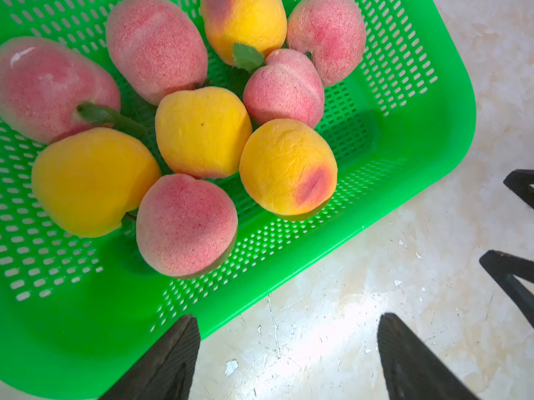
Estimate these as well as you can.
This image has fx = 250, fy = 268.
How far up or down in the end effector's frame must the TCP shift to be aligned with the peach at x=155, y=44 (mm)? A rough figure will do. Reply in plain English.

The TCP, moving up or down in the end effector's frame to center on the peach at x=155, y=44, needs to go 96 mm up.

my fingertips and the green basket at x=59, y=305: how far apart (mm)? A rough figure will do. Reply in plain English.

That's about 151 mm.

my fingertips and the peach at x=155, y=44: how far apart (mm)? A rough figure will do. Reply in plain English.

That's about 189 mm.

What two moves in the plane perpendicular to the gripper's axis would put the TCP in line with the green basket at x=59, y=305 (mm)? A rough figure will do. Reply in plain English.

It's 139 mm left and 40 mm down in the gripper's frame.

